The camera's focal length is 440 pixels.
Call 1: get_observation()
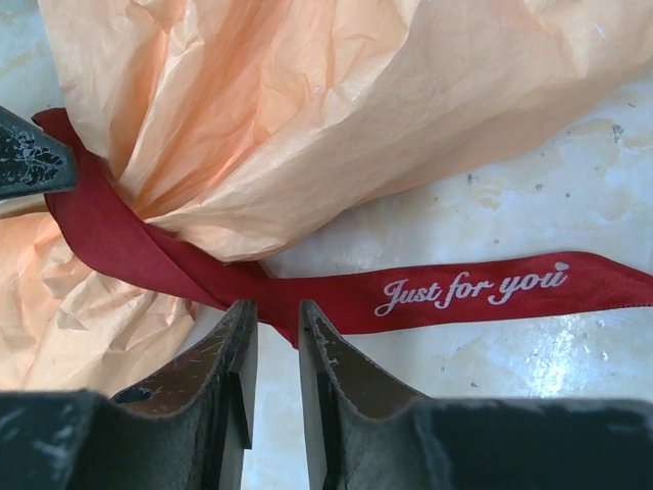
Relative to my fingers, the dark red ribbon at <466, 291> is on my right.
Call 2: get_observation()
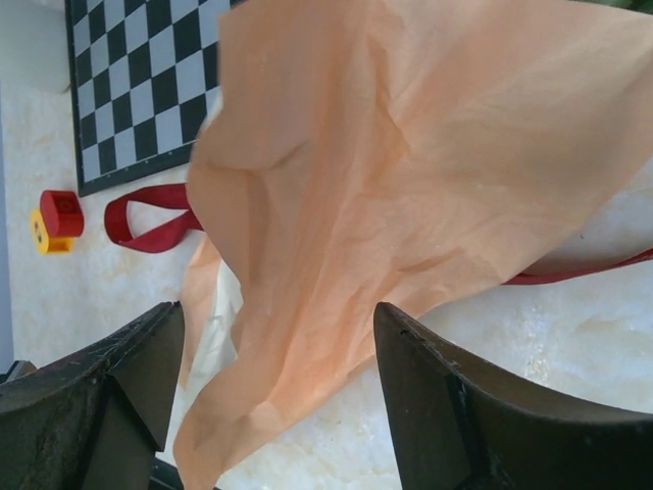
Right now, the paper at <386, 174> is 13 centimetres from the gripper tips.
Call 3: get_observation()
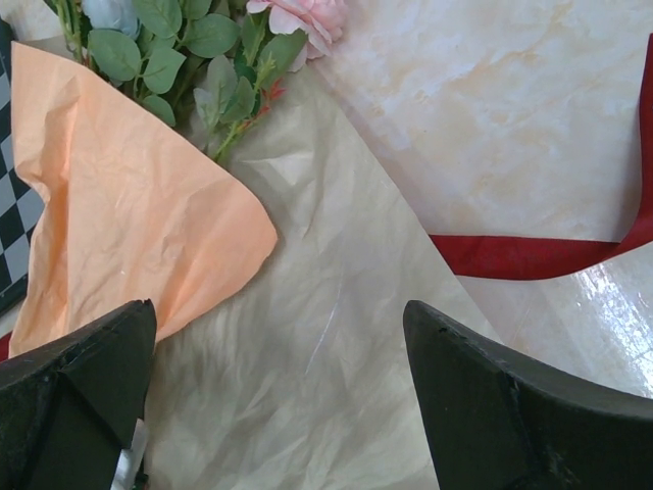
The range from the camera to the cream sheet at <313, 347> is 29 centimetres.
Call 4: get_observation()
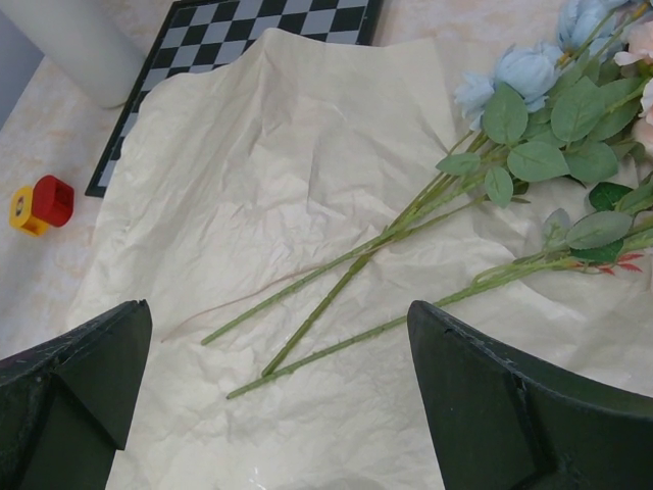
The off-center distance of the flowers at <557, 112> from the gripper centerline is 20 centimetres right.
